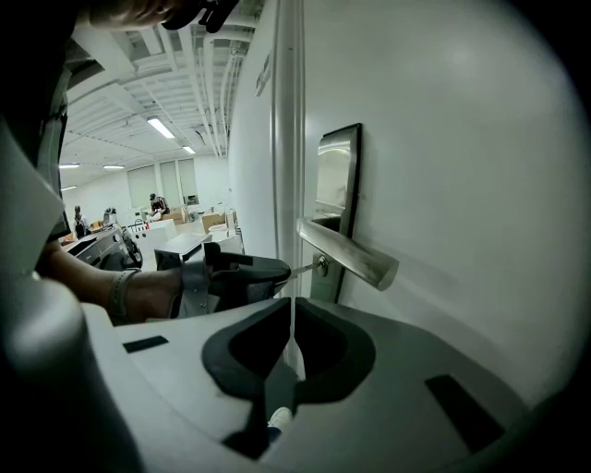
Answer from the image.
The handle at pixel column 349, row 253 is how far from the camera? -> 10.0 centimetres
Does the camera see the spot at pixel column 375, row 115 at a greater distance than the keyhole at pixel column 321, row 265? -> Nope
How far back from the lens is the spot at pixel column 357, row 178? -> 15.5 centimetres
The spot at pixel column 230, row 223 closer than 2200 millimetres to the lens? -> Nope
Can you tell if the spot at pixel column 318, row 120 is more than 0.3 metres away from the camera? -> Nope
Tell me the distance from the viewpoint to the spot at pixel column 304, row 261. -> 32.3 centimetres
